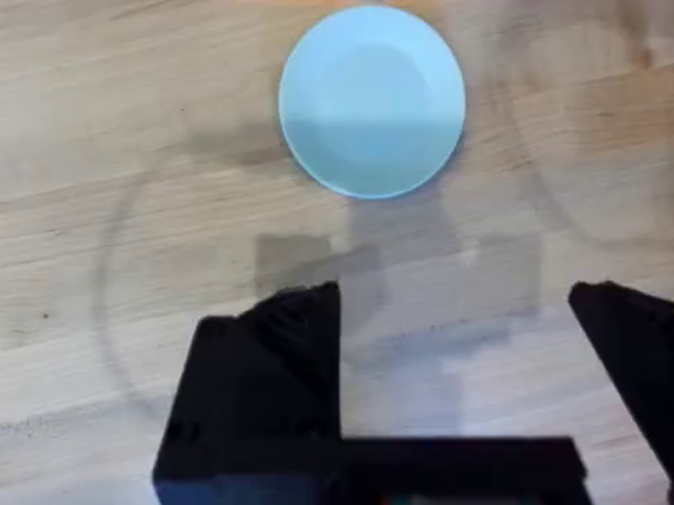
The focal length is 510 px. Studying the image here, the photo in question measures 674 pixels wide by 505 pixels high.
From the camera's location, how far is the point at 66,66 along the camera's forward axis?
309mm

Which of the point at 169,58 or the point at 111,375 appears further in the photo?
the point at 111,375

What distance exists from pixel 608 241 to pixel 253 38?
0.265 m

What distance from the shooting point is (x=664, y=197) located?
0.340 metres

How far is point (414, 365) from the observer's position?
345 mm

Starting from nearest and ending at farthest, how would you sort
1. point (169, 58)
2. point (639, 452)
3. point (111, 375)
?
1. point (169, 58)
2. point (111, 375)
3. point (639, 452)

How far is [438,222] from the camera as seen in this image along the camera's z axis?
0.334 m

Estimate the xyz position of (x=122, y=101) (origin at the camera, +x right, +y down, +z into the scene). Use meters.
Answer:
(-0.130, -0.092, 0.313)

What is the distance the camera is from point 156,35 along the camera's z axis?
31.0 centimetres

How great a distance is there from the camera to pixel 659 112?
333 mm

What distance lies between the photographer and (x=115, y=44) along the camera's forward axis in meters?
0.309

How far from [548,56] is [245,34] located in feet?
0.624

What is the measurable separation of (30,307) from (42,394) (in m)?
0.058

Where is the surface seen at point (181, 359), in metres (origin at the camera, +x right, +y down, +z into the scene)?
(-0.102, 0.070, 0.335)

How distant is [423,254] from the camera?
13.23 inches

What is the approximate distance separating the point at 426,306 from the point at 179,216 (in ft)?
0.560

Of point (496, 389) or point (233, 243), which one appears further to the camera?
point (496, 389)

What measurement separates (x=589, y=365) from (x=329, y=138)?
236mm

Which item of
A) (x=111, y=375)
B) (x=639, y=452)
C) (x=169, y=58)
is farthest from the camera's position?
(x=639, y=452)

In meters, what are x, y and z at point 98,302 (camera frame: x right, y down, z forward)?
(-0.152, 0.032, 0.328)

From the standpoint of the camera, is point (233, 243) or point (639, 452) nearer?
point (233, 243)

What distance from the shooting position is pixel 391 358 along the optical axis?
1.128 ft

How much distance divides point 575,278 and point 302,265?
183mm
